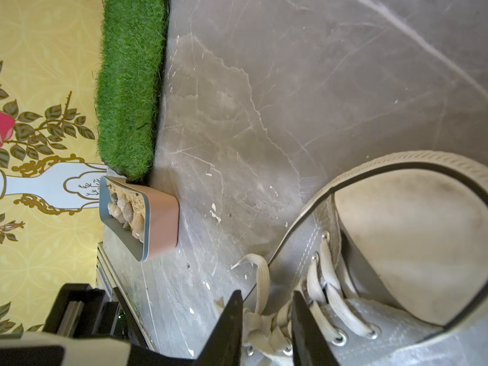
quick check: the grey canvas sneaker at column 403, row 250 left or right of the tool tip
right
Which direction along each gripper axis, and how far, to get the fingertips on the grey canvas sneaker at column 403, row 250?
right: 6.2 cm, up: 2.2 cm and forward: 0.7 cm
